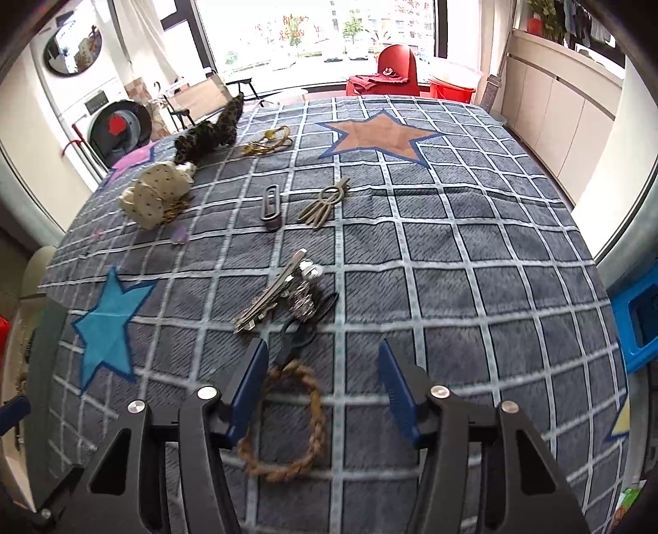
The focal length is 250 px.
Tell me: pixel (201, 310) or pixel (150, 173), which is nearer the camera? pixel (201, 310)
Tell me: pixel (171, 384) or pixel (290, 196), which is nearer the camera? pixel (171, 384)
Tell me: pixel (136, 256) or pixel (368, 476), which is nearer the camera? pixel (368, 476)
What is the true 3D distance from pixel (290, 196) to pixel (201, 310)? Round it. Write numbers in words. five inches
